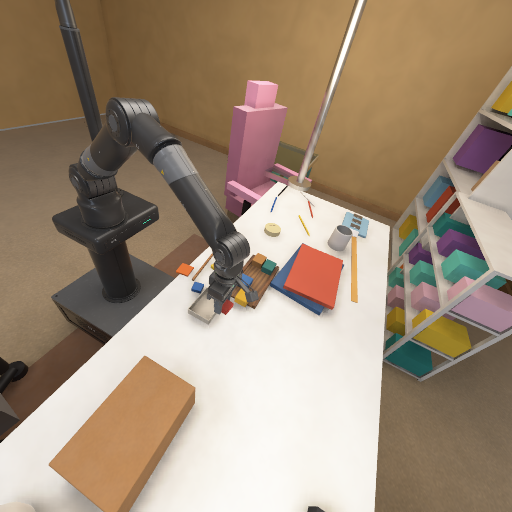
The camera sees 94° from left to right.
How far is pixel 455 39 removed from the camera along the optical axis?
2.189m

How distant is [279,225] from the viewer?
4.505 ft

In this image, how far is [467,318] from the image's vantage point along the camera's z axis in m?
1.235

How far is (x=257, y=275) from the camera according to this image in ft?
3.433

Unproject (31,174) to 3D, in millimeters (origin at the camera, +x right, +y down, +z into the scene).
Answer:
(-2349, -853, 2465)

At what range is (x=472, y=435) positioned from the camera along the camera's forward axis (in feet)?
4.734

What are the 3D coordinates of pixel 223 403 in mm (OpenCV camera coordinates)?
(-94, 426, 679)

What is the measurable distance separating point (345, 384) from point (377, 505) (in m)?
0.894

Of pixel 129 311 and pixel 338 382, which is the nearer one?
pixel 338 382

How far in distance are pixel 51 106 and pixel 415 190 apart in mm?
5155

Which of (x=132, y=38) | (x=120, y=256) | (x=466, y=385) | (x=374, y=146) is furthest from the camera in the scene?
(x=132, y=38)

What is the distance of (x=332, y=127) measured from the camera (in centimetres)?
301.3

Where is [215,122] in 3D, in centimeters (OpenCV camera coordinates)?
(-62.7, -206.7, 364.6)

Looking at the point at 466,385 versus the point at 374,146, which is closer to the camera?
the point at 466,385

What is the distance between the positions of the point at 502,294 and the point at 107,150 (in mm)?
1824

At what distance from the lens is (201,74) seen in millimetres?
3333

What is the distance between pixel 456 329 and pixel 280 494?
4.603 feet

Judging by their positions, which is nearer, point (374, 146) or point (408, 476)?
point (408, 476)

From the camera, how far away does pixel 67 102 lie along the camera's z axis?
3530 millimetres

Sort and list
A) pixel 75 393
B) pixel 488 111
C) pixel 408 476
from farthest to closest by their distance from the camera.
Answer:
pixel 488 111, pixel 408 476, pixel 75 393

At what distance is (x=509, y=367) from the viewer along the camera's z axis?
185.9 centimetres

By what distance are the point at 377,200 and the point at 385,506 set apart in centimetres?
310.5

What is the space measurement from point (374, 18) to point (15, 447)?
3.737 meters
